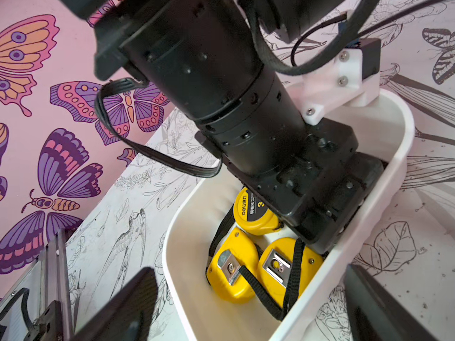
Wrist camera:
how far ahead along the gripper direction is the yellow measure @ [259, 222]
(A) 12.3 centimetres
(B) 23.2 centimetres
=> A
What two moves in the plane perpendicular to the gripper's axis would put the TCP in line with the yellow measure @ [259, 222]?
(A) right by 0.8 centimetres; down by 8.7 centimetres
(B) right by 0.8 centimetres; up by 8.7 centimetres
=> A
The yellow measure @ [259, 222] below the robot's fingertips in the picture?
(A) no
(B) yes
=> A
